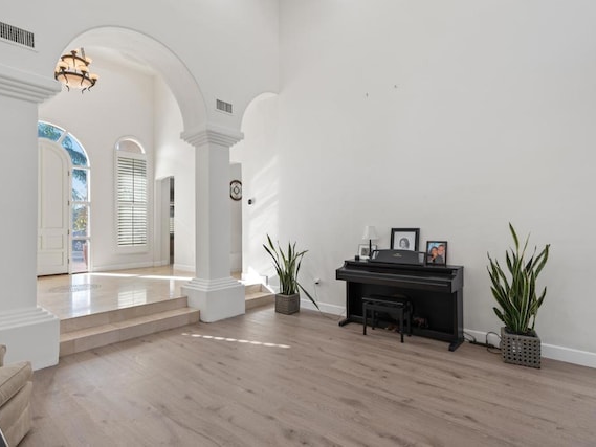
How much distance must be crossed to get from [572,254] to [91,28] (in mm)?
4908

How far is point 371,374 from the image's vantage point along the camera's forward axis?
9.22ft

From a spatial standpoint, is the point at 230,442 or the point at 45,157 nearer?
the point at 230,442

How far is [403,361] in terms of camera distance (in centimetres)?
308

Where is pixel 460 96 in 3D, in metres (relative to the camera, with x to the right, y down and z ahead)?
(1.73, -1.35, 3.74)

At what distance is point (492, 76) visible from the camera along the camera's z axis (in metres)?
3.55

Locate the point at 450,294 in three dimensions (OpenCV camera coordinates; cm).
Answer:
(158, 74, 362)

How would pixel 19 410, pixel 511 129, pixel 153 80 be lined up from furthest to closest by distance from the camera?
pixel 153 80
pixel 511 129
pixel 19 410

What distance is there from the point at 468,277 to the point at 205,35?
4218 mm

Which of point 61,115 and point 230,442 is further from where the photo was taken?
point 61,115

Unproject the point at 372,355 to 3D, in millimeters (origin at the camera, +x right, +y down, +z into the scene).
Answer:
(688, 1228, 3221)

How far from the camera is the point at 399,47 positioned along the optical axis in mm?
4184

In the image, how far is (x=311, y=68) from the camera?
16.4 ft

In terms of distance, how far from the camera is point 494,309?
3.21m

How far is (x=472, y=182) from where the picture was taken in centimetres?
366

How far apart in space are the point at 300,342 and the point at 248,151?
3.48 metres

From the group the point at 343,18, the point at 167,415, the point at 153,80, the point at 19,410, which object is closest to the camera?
the point at 19,410

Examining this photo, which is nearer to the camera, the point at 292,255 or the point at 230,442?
the point at 230,442

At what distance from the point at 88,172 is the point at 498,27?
7.08 m

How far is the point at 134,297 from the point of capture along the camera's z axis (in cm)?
443

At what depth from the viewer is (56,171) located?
251 inches

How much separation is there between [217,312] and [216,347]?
948mm

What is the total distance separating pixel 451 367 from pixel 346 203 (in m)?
2.34
